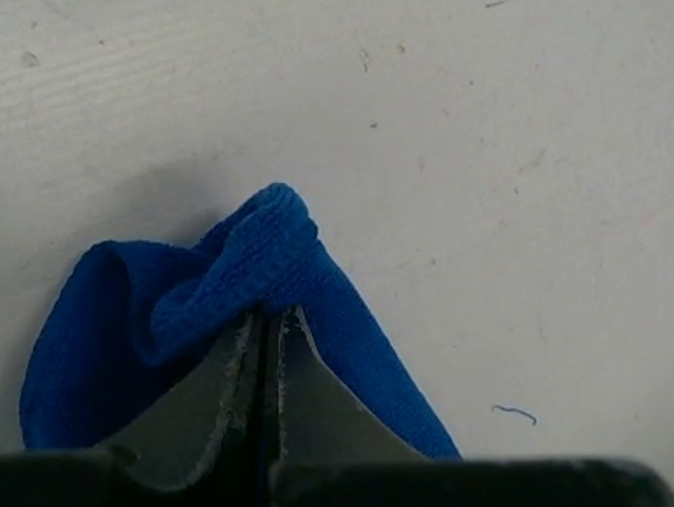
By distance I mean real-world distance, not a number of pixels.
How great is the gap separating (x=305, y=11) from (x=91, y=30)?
2.46 inches

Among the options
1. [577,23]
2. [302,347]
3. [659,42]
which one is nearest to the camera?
[302,347]

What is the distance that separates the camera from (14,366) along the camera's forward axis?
0.152m

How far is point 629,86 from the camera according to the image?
0.918 feet

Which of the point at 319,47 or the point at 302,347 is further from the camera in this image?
the point at 319,47

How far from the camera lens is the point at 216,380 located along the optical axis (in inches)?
3.94

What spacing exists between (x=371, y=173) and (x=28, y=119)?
0.099 meters

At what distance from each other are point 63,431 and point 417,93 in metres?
0.141

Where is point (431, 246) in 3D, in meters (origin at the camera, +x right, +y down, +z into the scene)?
(0.030, -0.003, 0.221)

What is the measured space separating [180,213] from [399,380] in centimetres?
7.0

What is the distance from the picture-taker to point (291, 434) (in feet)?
0.266

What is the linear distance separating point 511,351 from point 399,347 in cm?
5.0

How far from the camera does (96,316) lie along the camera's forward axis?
0.155m

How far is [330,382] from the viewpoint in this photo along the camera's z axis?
0.100m

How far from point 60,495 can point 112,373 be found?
13.0 centimetres

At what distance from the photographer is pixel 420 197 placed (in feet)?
0.715

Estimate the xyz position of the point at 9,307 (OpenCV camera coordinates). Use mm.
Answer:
(-74, 12, 151)

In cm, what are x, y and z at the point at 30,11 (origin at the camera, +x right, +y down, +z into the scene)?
(-7.1, -5.6, 15.0)

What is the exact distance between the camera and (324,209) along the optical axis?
0.198 metres

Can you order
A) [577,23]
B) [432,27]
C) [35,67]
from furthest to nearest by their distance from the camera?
[577,23] > [432,27] > [35,67]

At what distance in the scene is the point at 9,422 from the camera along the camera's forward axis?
0.500ft

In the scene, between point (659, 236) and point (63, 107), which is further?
point (659, 236)

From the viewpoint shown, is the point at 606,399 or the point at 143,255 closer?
the point at 143,255
